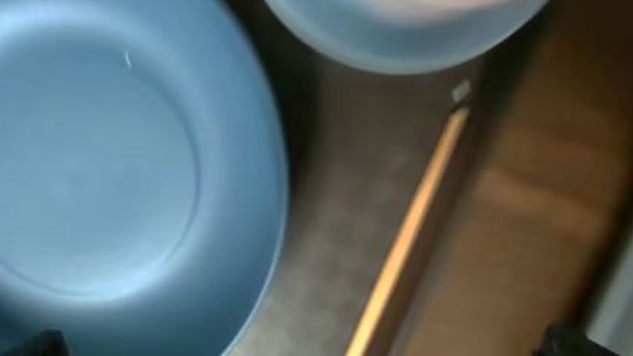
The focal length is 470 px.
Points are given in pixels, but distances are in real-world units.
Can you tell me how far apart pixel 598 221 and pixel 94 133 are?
9.16 inches

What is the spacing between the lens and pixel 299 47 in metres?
0.209

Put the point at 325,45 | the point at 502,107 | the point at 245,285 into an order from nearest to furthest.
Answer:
the point at 325,45 < the point at 245,285 < the point at 502,107

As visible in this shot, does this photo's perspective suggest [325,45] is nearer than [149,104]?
Yes

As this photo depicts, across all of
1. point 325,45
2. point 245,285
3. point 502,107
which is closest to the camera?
point 325,45

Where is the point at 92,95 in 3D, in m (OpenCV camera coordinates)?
(-0.100, -0.037, 0.208)

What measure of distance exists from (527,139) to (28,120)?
0.224 m

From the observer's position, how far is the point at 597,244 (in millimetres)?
221

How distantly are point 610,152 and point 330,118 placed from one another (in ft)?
0.413

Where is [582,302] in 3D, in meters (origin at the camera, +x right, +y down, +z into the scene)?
(0.124, 0.059, 0.224)

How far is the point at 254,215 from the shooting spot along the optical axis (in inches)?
7.54

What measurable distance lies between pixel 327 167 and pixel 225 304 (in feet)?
0.245

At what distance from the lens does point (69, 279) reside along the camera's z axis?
217mm

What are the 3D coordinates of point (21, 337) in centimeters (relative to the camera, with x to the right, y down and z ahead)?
(-13.9, 7.5, 21.1)

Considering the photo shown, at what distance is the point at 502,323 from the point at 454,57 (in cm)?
13.1

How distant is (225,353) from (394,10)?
0.139 meters

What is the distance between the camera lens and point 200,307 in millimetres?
206

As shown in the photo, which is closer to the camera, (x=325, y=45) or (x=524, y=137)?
(x=325, y=45)

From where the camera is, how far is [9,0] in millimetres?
199

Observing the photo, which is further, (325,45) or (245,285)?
(245,285)

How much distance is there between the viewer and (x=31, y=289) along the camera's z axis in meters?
0.216

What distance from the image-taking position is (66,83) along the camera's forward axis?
0.679 ft

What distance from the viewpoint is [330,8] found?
0.160 m
